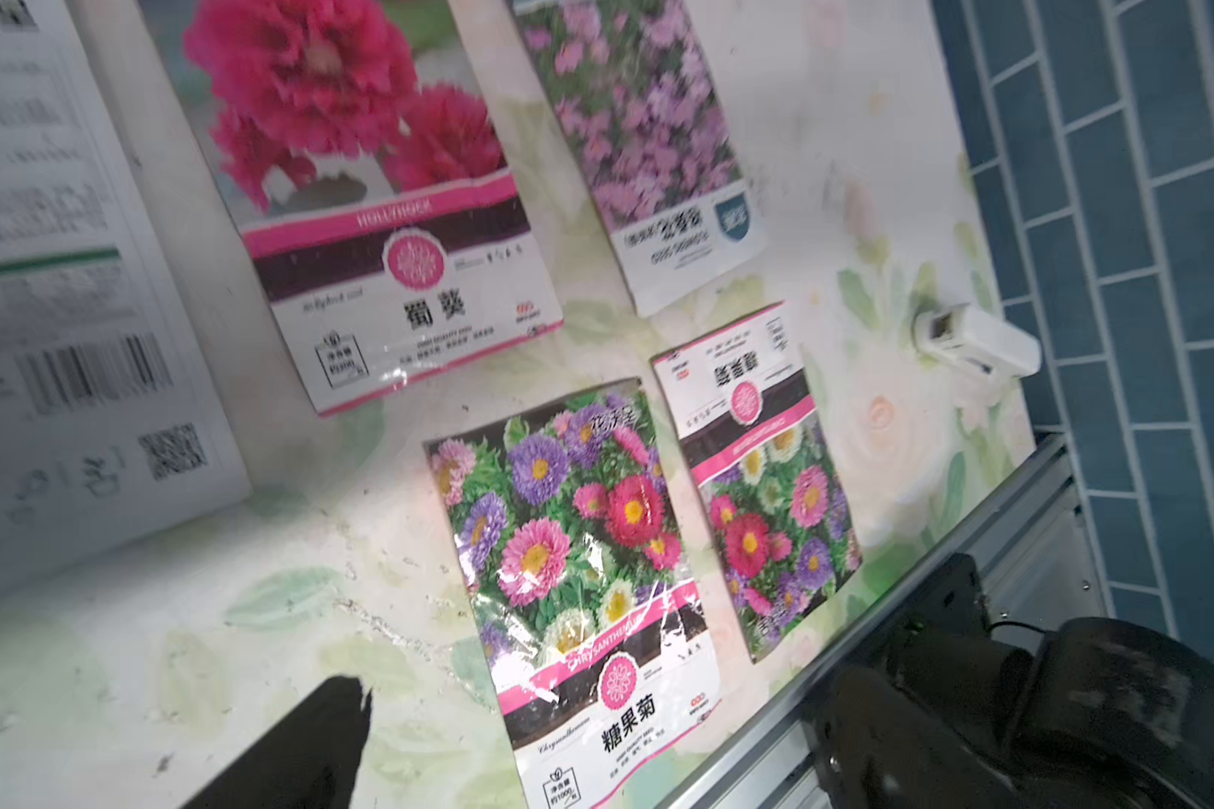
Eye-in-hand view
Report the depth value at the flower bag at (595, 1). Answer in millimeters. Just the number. 253
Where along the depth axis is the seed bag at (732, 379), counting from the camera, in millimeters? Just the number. 286
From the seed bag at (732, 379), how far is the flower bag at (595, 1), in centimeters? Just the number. 20.1
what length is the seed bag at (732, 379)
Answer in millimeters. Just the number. 172
